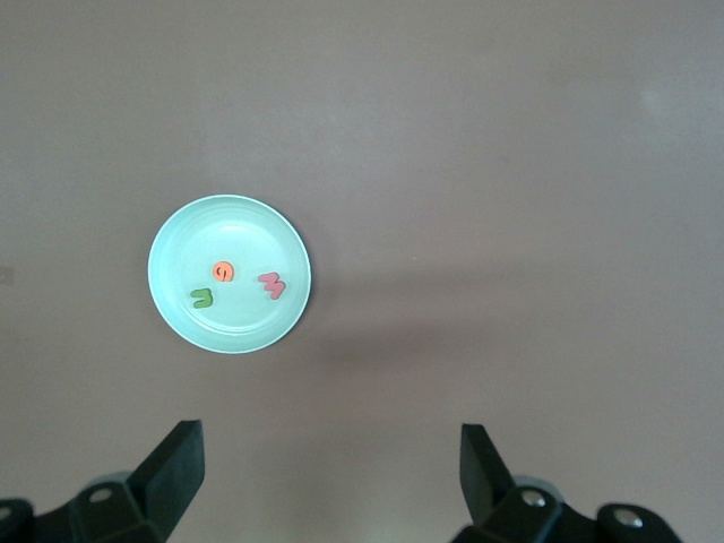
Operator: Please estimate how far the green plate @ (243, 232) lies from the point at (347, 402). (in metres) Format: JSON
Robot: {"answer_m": 0.264}
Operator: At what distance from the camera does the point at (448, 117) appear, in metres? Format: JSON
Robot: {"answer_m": 0.537}
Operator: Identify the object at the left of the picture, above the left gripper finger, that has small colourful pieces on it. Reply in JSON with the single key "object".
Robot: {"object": "plate"}
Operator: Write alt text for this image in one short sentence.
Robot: A light turquoise plate holding three small colourful character-shaped pieces sits on a plain grey-brown surface in front of two black gripper fingers.
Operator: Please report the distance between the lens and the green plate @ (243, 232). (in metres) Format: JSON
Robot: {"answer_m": 0.548}
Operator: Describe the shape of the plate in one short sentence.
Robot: The plate is round.
